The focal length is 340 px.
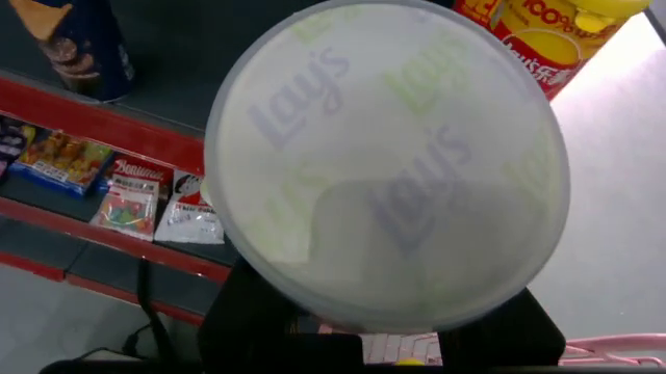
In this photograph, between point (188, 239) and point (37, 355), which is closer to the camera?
point (188, 239)

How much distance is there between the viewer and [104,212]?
2.182 feet

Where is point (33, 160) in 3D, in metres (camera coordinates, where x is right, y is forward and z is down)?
(-0.590, 0.685, -0.056)

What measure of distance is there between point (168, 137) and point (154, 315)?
86.0 cm

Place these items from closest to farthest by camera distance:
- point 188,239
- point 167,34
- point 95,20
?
point 95,20 < point 167,34 < point 188,239

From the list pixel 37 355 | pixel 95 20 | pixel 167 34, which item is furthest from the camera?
pixel 37 355

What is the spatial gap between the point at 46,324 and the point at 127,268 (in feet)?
0.904

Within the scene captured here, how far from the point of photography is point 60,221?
0.671 metres

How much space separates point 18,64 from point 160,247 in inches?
15.91

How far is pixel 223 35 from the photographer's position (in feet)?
1.264

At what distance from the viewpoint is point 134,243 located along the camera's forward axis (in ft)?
2.177

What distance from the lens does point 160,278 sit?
0.989 m

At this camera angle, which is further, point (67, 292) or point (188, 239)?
point (67, 292)

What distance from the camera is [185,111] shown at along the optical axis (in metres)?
0.321

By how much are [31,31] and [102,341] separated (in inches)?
39.16

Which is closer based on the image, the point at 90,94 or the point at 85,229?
the point at 90,94

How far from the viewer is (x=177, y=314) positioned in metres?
0.966

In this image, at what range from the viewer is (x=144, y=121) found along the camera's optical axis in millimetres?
312

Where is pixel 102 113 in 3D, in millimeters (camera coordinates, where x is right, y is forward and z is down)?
(-208, 314, -69)

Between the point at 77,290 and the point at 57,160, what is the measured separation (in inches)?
21.21

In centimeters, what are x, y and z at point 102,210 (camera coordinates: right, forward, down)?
(-44.1, 66.6, 4.3)

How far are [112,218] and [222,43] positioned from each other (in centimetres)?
46.7

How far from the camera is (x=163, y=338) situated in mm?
961
